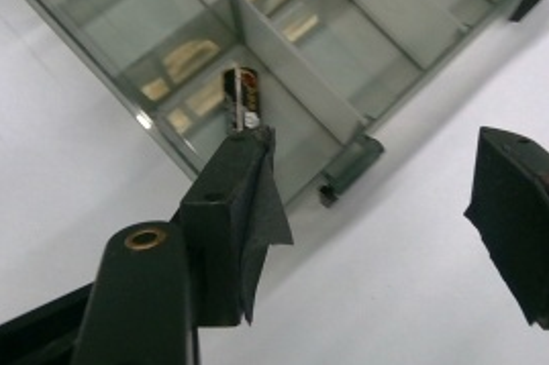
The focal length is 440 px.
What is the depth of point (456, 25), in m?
0.152
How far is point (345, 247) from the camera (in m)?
0.172
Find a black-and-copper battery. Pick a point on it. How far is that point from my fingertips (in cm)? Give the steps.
Where the fingertips would meet: pixel (368, 170), depth ≈ 11.4 cm
Black-and-copper battery: pixel (239, 76), depth ≈ 16.6 cm
Forward = object depth − fingertip depth = 16.6 − 11.4 = 5.2 cm
Right of the fingertips ≈ -4.4 cm
Down from the fingertips ≈ -3.2 cm
Straight-line distance = √(forward² + right² + down²) = √(5.2² + (-4.4)² + (-3.2)²) = 7.5 cm
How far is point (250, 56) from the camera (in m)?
0.182
